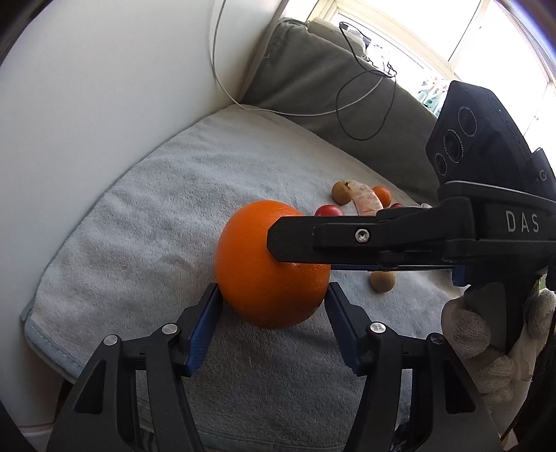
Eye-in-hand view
**Question:** How far is pixel (330, 339) from where the picture was taken?
(A) 5.5 inches
(B) 21.0 inches
(C) 10.7 inches
**Answer:** A

**Question:** I want to know how far pixel (218, 81) is from the camera.
(A) 21.7 inches
(B) 10.1 inches
(C) 46.7 inches
**Answer:** B

**Question:** Need the closer of pixel (243, 65) and pixel (232, 325) to the camera.
(A) pixel (232, 325)
(B) pixel (243, 65)
**Answer:** A

**Question:** i need the depth for pixel (135, 288)
(A) 4.3 inches
(B) 3.0 inches
**Answer:** A

**Question:** So how far away from us is pixel (304, 105) in this picture?
(A) 14.8 inches
(B) 4.2 inches
(C) 7.8 inches
(D) 27.8 inches
**Answer:** A

**Question:** Give the depth of pixel (138, 321) relative to the camera.
(A) 3.9 inches
(B) 6.1 inches
**Answer:** A

